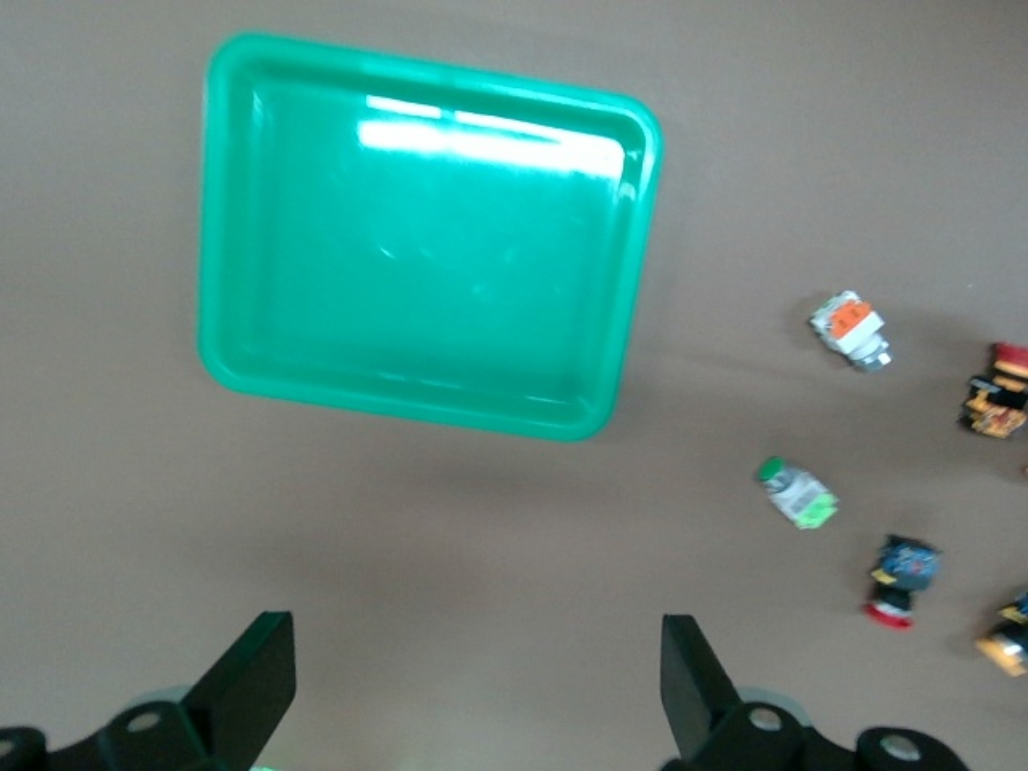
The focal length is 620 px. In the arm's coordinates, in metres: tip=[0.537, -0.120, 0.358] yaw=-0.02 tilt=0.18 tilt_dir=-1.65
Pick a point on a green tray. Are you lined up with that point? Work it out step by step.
Green tray: pixel (418, 241)
Going straight down, the gripper lands at: (510, 350)
Gap right in the image ≈ -0.071 m
Gap up in the image ≈ 0.090 m
Image right, in the arm's axes = (cos(yaw), sin(yaw)) = (cos(-0.02), sin(-0.02)) = (1.000, -0.020)
Image up, in the arm's axes = (-sin(yaw), cos(yaw)) = (0.020, 1.000)
Move = gap right × image right + gap up × image up = -0.071 × (1.000, -0.020) + 0.090 × (0.020, 1.000) = (-0.069, 0.091) m
Target = tip + move = (0.537, -0.120) + (-0.069, 0.091) = (0.468, -0.029) m
Length of the move = √((-0.069)² + 0.091²) = 0.114 m
Lined up (within 0.02 m)? 0.114 ≥ 0.02, so no
